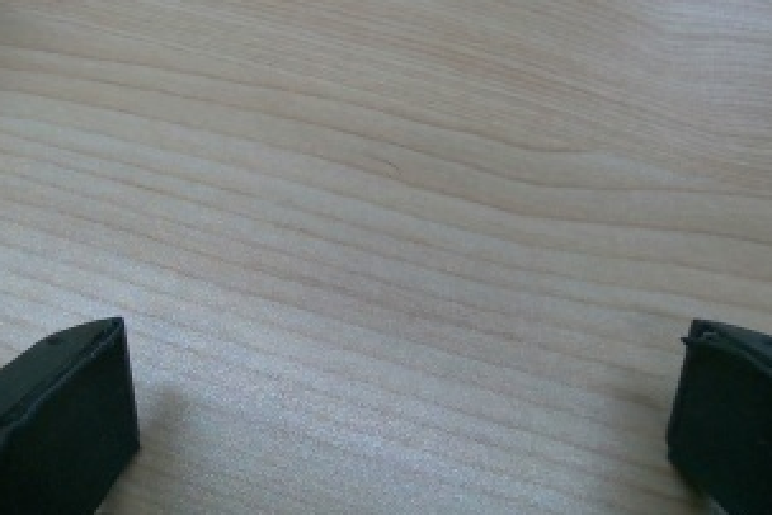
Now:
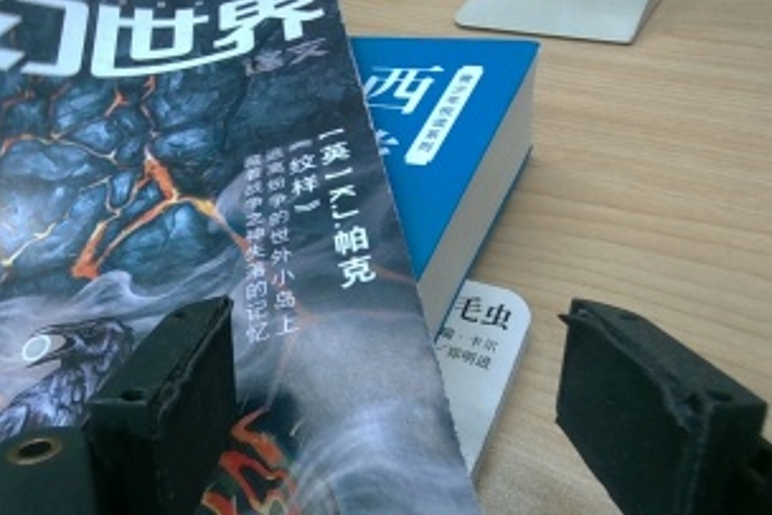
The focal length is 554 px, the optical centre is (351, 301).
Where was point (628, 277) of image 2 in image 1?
[41, 137]
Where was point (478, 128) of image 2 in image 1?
out of view
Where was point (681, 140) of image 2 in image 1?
out of view
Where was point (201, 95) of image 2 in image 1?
out of view
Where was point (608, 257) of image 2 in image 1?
[24, 113]
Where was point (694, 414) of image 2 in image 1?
on the gripper
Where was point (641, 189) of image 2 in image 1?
[91, 29]
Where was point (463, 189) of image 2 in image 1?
out of view
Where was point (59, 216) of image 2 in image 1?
out of view
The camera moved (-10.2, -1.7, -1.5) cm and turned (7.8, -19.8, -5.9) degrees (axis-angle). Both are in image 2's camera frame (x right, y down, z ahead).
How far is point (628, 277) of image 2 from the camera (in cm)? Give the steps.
In image 1: (41, 137)
Lens distortion: small
With the camera's turn undone = (41, 137) rotated by (-7.8, 19.8, 5.9) degrees = (276, 213)
Disparity in x = 276 - 628 = -352 px
Pixels from centre = 276 - 351 = -75 px
Depth = (focal length × move right - pixels from centre × move ahead) / disparity = (554 × (-10.2) - (-75) × (-1.5)) / (-352) = (-5650.8 - 112.5) / (-352) = -5763.3 / (-352) = 16.4 cm
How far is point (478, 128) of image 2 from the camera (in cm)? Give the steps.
In image 1: out of view, so can't triangulate
Depth ≈ 14.9 cm
